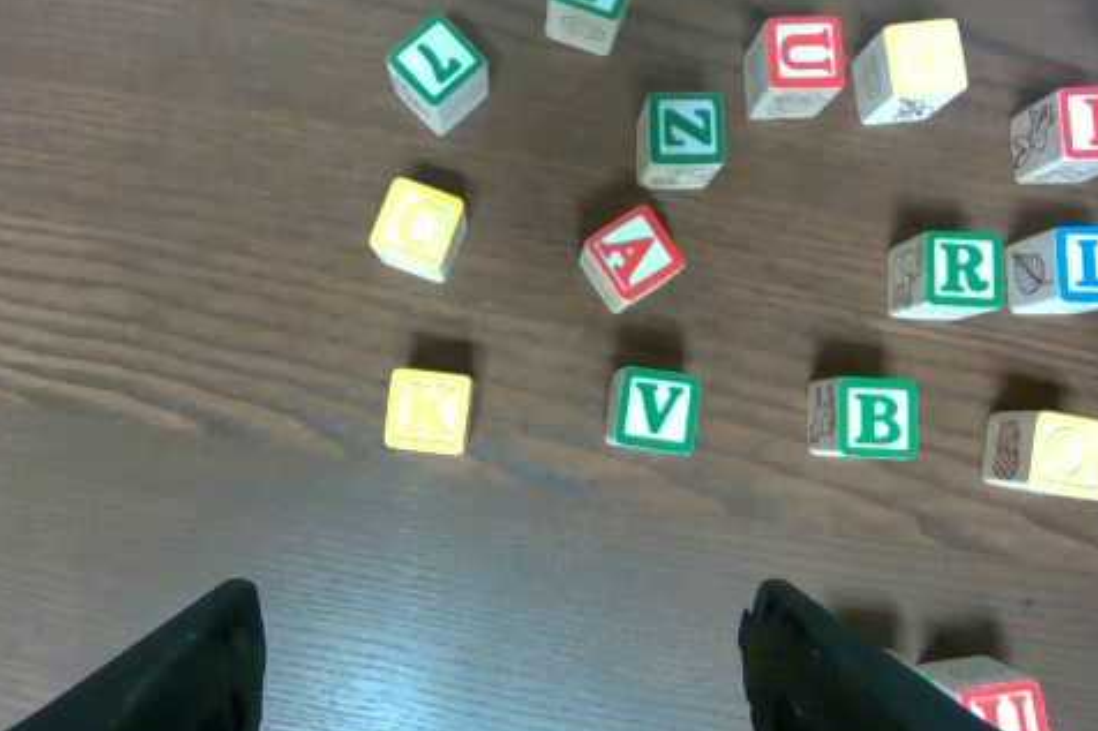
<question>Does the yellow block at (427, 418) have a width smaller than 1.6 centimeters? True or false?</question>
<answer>False</answer>
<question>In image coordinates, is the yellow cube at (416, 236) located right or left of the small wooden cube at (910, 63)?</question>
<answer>Left</answer>
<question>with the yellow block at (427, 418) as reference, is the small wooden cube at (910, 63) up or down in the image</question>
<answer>Up</answer>
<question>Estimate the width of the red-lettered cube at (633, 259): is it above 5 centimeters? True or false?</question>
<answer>False</answer>
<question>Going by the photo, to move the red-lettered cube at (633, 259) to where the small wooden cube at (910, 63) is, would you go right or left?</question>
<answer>Right</answer>
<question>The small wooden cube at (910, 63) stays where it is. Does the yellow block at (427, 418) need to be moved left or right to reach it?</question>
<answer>Right</answer>
